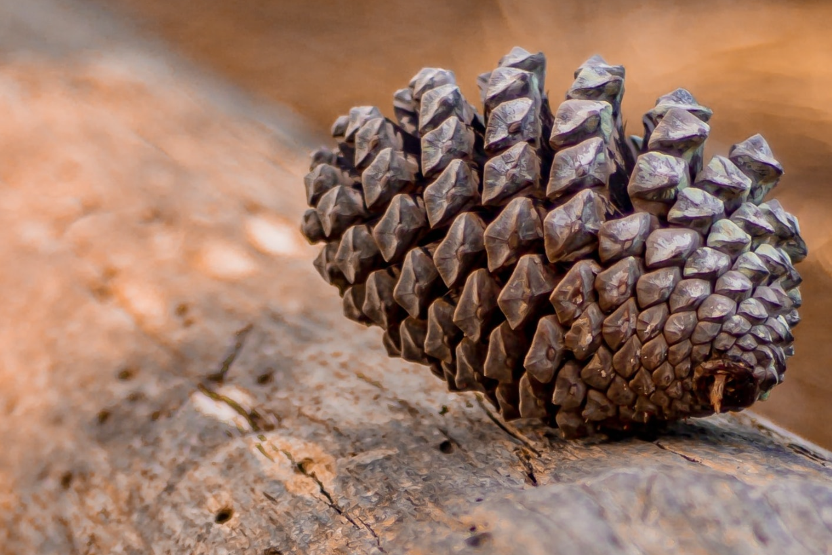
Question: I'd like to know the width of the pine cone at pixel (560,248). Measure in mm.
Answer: Somewhere near 65 mm.

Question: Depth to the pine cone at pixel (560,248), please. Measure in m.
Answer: It's 0.176 m away.

